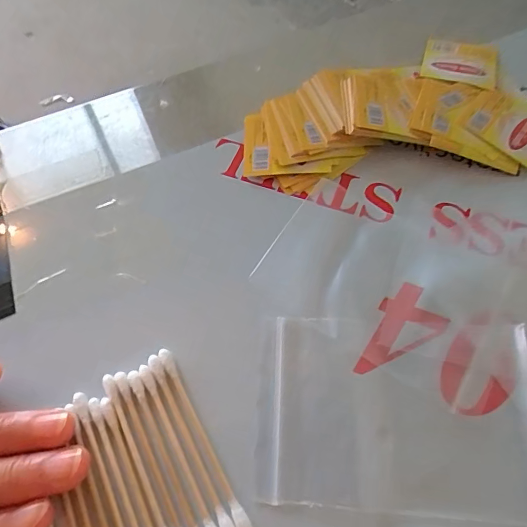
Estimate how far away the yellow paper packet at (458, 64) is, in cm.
23.5
